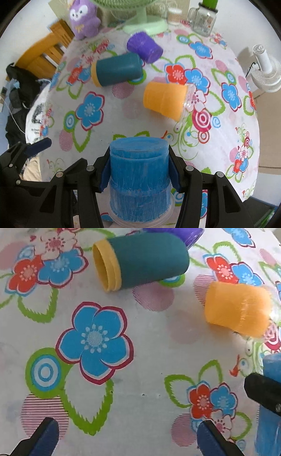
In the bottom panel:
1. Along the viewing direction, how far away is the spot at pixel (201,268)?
273 millimeters.
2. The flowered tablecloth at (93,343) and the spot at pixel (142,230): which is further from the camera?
The spot at pixel (142,230).
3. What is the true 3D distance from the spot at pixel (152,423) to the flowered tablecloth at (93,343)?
110 millimeters.
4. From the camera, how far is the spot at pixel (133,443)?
182 millimeters.
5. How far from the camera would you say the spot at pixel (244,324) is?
203 millimeters.
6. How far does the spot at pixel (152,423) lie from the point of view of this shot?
192 millimeters.
